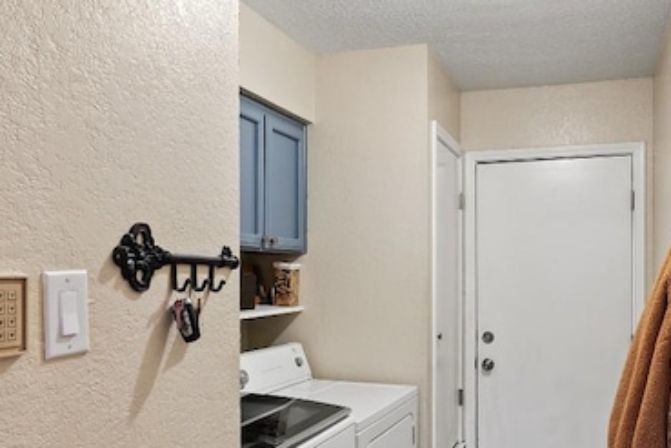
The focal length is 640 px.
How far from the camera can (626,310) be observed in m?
3.14

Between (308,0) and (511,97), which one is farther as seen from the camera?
(511,97)

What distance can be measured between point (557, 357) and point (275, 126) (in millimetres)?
1869

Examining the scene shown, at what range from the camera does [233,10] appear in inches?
56.1

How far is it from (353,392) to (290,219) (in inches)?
31.7

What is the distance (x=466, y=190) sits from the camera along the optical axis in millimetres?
3487

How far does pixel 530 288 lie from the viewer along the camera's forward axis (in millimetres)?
3329

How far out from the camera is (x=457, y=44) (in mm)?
2831

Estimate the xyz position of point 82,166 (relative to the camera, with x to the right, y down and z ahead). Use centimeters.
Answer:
(-38, -8, 101)

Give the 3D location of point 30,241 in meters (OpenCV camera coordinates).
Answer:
(-0.42, 0.03, 0.92)

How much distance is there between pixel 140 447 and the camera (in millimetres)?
1094

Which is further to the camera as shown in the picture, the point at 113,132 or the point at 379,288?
the point at 379,288

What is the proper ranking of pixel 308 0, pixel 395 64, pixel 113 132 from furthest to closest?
pixel 395 64
pixel 308 0
pixel 113 132

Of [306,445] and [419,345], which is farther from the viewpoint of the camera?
[419,345]

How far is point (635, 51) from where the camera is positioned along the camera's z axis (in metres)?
2.85

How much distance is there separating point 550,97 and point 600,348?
52.8 inches

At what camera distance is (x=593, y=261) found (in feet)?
10.6

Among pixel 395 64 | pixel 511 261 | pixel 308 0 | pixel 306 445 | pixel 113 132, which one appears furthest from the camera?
pixel 511 261

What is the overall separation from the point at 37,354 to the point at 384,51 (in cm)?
227

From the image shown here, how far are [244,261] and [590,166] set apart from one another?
183cm

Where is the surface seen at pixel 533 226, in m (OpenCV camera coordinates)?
(1.06, 0.02, 3.36)

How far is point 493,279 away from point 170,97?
2.53 meters

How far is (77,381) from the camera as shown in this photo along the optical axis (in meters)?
0.98
